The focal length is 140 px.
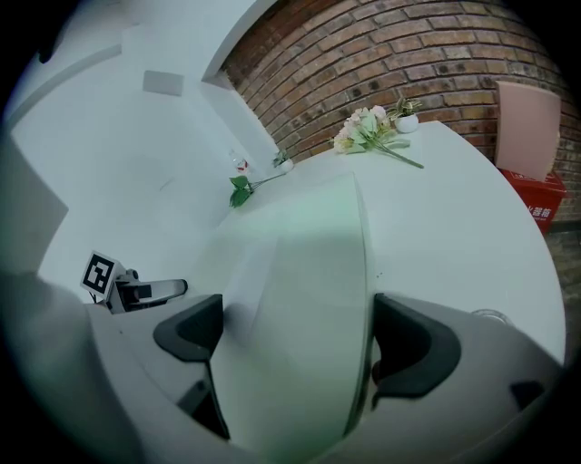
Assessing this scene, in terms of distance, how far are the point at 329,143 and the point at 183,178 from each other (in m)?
0.737

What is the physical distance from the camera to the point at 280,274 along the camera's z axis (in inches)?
3.52

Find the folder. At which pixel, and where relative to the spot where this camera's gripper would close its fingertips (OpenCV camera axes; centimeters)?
[309, 273], offset (1.6, -2.9, -2.8)

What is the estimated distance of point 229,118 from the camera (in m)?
0.548

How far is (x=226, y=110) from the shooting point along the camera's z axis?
532mm

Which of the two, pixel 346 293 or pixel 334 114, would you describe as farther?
pixel 334 114

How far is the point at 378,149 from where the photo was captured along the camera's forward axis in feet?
0.842

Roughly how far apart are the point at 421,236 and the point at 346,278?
0.105 meters

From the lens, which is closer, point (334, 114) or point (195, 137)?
point (334, 114)

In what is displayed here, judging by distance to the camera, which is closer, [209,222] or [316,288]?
[316,288]

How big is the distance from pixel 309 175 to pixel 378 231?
0.290m

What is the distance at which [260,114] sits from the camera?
0.624 m

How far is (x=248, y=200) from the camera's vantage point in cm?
57.0

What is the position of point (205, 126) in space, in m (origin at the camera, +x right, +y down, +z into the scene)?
(-0.480, -0.574, 0.566)

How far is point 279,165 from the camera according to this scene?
503 mm

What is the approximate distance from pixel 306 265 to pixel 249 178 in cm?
63.8

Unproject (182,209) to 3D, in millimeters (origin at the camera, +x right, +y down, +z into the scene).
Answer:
(-507, -99, 528)

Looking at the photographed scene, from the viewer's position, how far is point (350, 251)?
2.87 inches
